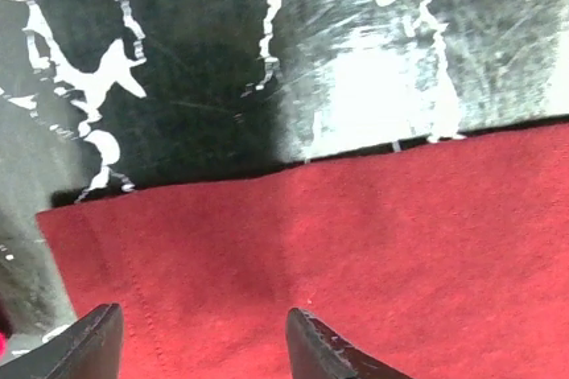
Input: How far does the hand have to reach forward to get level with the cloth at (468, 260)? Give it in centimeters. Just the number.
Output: 1.7
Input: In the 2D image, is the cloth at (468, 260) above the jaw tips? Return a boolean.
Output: True
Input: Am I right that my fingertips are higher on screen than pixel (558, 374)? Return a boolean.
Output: True
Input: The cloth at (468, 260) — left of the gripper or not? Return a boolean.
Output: False
